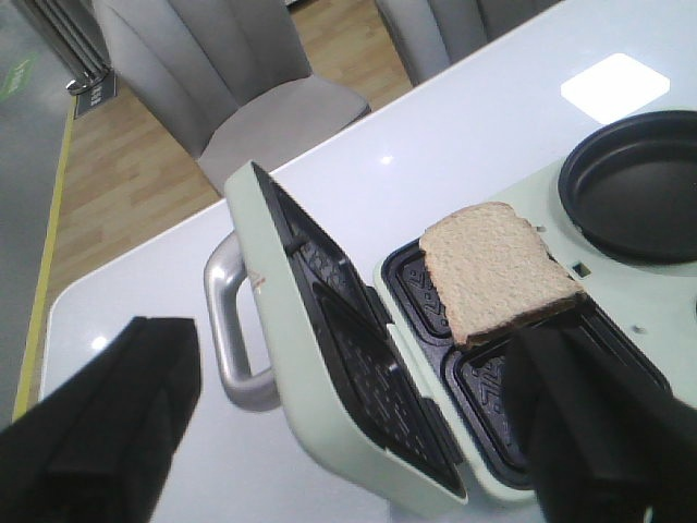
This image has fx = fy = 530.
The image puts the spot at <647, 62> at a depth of 65.6 cm.
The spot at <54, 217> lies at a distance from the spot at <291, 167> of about 223.2 cm.
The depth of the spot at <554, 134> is 63.5 cm.
